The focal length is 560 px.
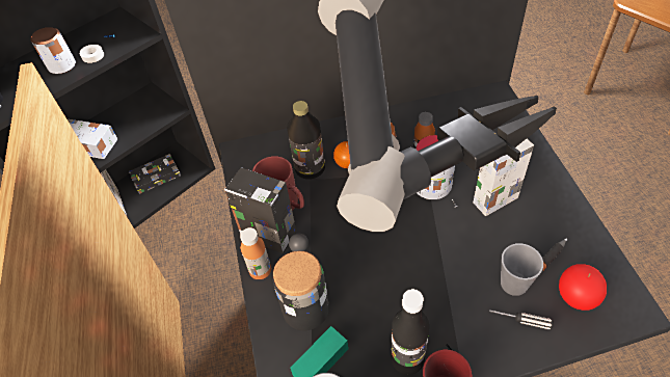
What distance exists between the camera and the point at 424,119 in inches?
46.56

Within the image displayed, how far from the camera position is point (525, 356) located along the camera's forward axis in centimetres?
99.5

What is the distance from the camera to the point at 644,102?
7.606 ft

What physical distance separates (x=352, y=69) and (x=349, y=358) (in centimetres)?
53.0

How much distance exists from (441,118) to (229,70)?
521 millimetres

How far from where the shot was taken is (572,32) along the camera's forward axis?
263.4 centimetres

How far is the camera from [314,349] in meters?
0.994

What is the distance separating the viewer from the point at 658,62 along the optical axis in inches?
97.06

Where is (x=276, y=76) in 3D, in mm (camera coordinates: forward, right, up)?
(1249, -128, 249)

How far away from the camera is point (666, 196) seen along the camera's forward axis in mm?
2015

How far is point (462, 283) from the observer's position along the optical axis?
109.2 centimetres

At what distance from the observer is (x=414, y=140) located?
123.7cm

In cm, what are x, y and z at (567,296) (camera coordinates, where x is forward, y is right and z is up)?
(100.9, 42.7, -19.8)

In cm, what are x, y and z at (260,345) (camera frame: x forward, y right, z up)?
(104.9, -13.4, -28.4)

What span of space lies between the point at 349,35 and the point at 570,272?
1.973 feet
